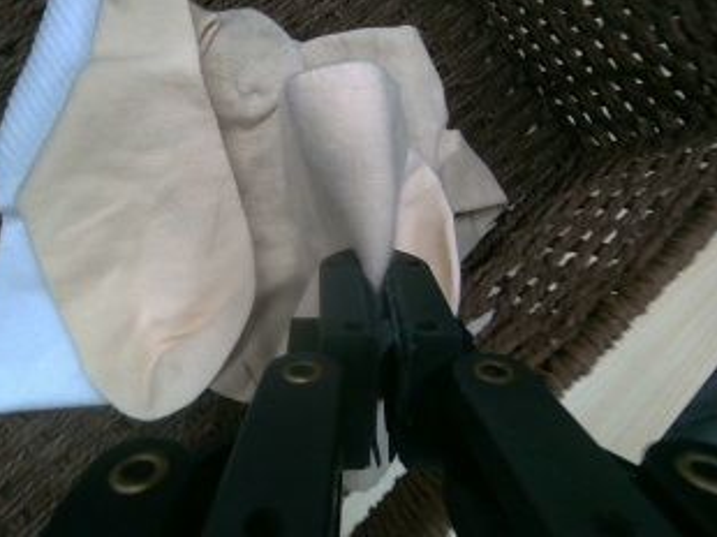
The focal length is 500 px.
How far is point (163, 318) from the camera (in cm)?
20.0
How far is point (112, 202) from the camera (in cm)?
18.9
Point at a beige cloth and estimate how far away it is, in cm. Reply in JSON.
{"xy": [250, 151], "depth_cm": 20.9}
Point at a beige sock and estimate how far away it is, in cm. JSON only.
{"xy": [128, 200], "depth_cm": 19.0}
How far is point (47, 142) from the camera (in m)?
0.179
